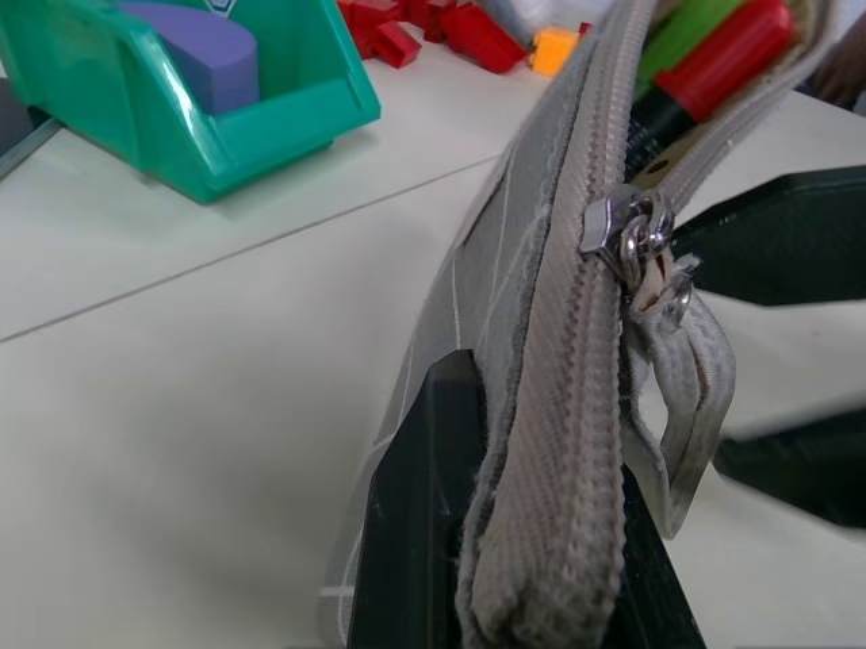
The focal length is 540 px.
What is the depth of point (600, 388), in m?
0.060
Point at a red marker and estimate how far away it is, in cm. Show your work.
Pixel: (744, 46)
Edges: (681, 61), (717, 105)
Apparent size = sqrt((717 - 681)^2 + (105 - 61)^2) = 57 px
Actual size: about 1.1 cm
Distance = focal length * actual size / apparent size = 540 * 1.1 / 57 = 10.4 cm
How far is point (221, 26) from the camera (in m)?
0.287
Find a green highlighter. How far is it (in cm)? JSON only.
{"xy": [696, 19], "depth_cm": 10.2}
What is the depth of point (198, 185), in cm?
24.7
